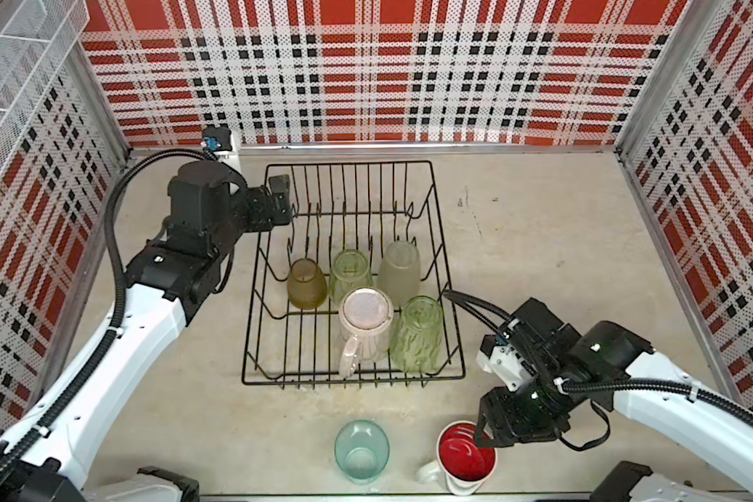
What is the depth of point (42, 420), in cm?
42.6
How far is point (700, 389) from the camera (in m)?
0.506
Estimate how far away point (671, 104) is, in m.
1.114
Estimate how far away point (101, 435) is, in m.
0.453
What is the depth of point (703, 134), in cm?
100.9
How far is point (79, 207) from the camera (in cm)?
111.0
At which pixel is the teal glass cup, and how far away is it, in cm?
(361, 448), 81.6 cm
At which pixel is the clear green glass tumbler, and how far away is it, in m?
(418, 330), 0.786 m
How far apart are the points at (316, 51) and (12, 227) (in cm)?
64.0
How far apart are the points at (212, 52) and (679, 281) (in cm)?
105.4
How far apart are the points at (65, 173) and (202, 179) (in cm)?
62.4
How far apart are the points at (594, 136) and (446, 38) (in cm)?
45.8
